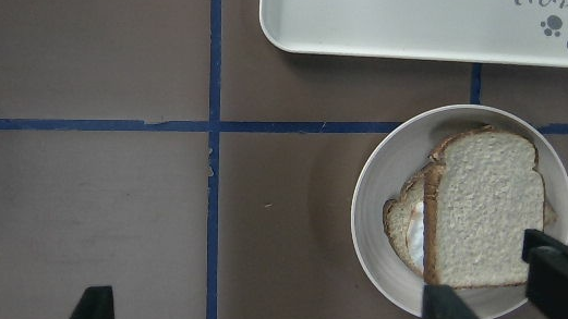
Q: How far left or right of the fingertips is the bread at <484, 183>?
A: right 210 mm
Q: tcp to the bread at <484, 183> along the approach axis, how far
A: 275 mm
